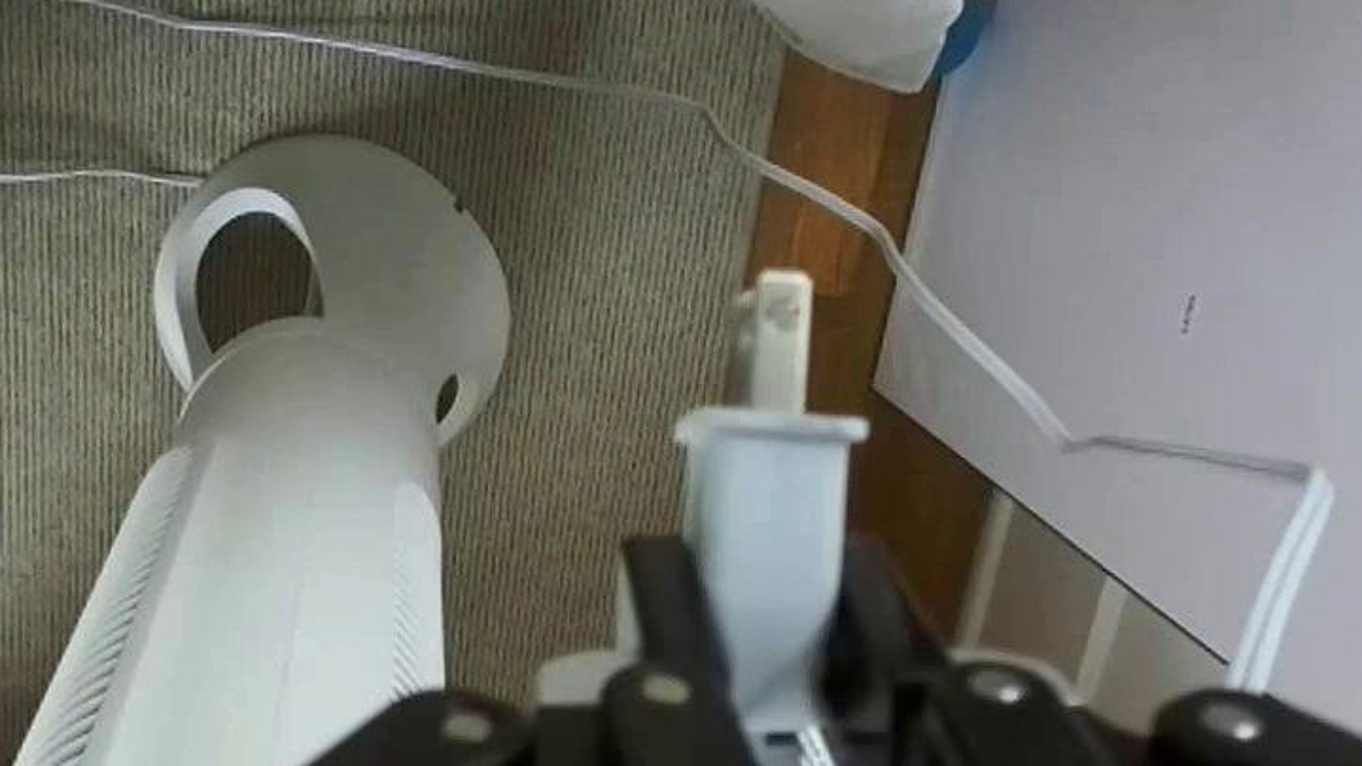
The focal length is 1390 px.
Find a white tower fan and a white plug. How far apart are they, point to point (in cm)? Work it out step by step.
White tower fan: pixel (275, 566), depth ≈ 49.7 cm
White plug: pixel (767, 498), depth ≈ 15.4 cm
Gap across the image ≈ 11.2 cm
Depth gap = 49.7 − 15.4 = 34.3 cm
Total distance = √(gap across the image² + depth gap²) = √(11.2² + 34.3²) = 36.1 cm
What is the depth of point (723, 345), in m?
1.121
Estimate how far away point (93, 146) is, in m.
1.023
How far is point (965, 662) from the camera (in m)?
0.133
